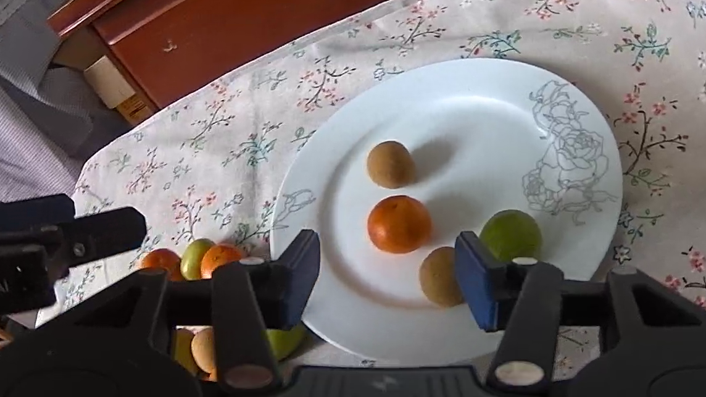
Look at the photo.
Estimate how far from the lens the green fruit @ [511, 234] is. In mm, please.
194 millimeters
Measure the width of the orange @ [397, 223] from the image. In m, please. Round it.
0.03 meters
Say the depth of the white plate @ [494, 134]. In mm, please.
272 millimeters
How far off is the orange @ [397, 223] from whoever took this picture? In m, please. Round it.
0.23 meters
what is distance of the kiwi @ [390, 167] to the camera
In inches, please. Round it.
10 inches
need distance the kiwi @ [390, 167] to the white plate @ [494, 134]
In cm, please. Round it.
7 centimeters
